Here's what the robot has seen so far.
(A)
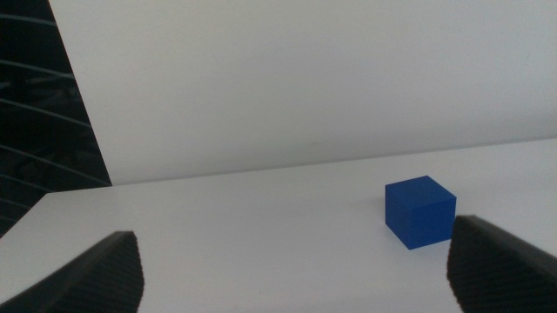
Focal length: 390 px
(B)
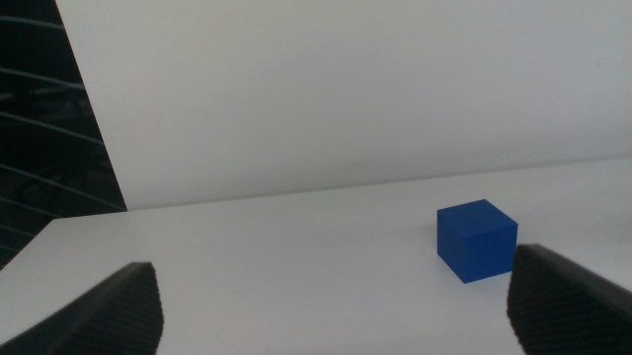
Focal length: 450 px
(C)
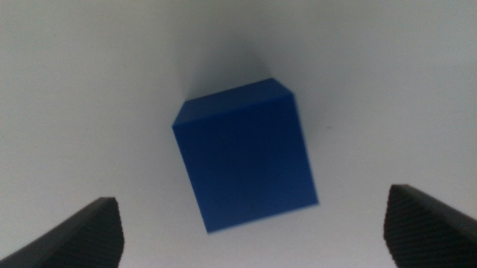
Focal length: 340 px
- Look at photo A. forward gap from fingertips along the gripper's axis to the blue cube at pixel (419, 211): 23.7 cm
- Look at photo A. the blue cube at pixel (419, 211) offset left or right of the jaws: right: 13.4 cm
